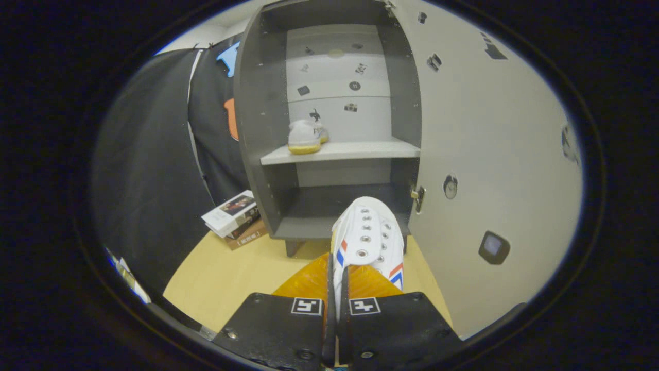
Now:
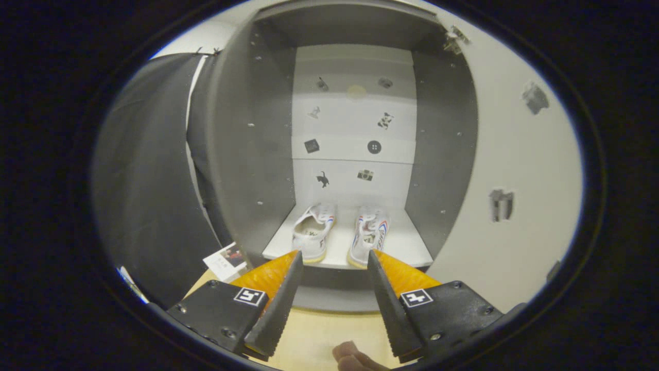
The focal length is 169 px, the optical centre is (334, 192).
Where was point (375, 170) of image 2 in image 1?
[358, 103]
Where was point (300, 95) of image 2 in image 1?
[292, 59]
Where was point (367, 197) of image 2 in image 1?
[355, 124]
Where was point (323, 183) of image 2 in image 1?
[315, 118]
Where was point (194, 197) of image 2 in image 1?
[195, 168]
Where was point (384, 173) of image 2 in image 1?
[366, 105]
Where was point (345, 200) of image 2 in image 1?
[336, 132]
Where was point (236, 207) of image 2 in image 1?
[247, 107]
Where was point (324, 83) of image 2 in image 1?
[310, 50]
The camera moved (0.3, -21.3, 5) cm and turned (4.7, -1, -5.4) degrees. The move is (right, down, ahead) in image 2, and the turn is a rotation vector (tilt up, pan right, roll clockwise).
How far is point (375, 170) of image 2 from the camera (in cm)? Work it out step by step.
Same point in image 1: (358, 103)
Lens distortion: too large to triangulate
Depth by eye ≈ 45.4 cm
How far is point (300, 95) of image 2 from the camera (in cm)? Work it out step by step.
Same point in image 1: (292, 59)
Lens distortion: too large to triangulate
Depth by eye ≈ 39.9 cm
